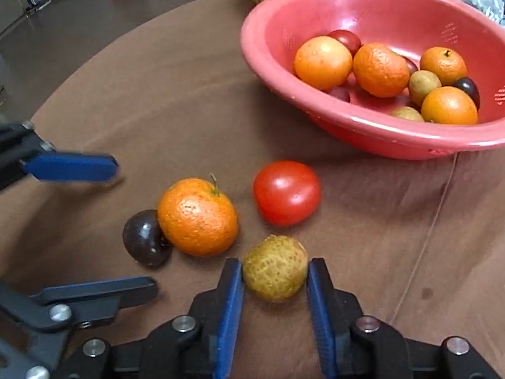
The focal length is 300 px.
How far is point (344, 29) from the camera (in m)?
0.220
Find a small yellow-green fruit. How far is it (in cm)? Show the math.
Location: (274, 268)
Edge pixels: (248, 289), (305, 249)
Span in pixels = √((305 - 248)² + (289 - 249)²) = 70 px
True span ≈ 2.7 cm
Distance from the camera = focal length × true span / span in pixels = 300 × 2.7 / 70 = 11.6 cm
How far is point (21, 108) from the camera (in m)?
1.233
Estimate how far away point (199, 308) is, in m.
0.089
